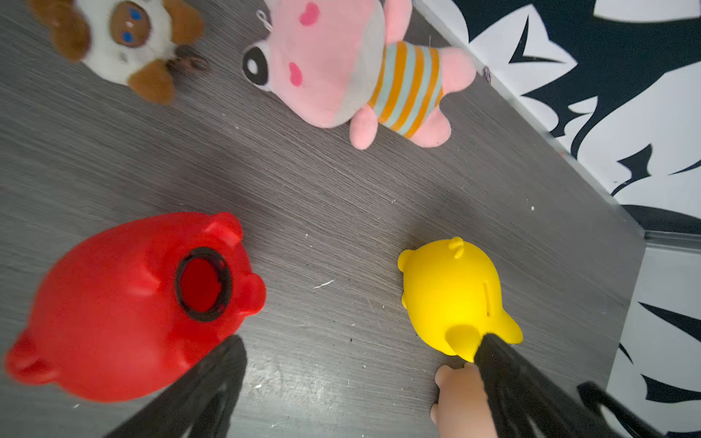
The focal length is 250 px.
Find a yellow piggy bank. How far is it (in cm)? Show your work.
Location: (451, 298)
Opposite edges: (410, 318), (499, 281)
Size in the image = √((499 - 410)² + (318 - 281)²) = 96 px
Actual size ≈ 9.8 cm
Depth = focal length · actual size / size in the image = 250 · 9.8 / 96 = 25.5 cm
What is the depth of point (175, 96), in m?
0.219
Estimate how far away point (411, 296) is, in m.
0.269
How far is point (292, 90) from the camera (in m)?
0.203
